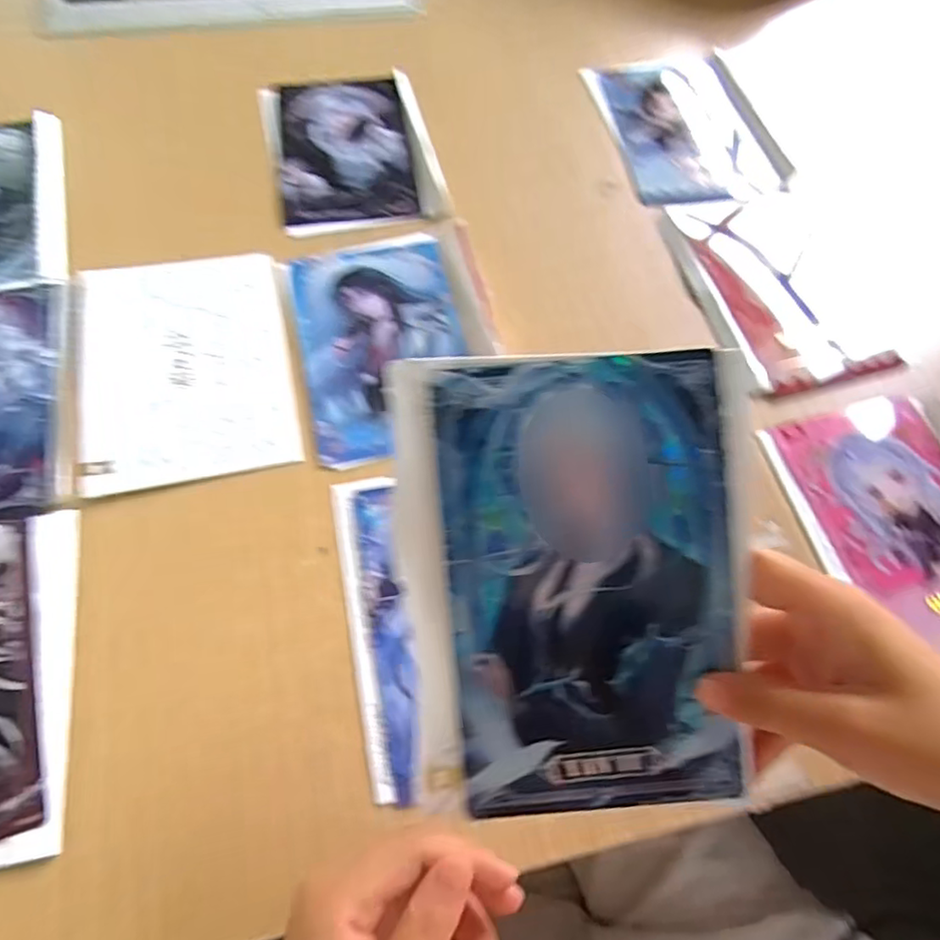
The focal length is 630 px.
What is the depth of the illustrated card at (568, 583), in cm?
24.1
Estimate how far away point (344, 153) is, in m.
0.52
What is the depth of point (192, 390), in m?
0.41
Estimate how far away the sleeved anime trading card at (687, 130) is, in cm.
55.4
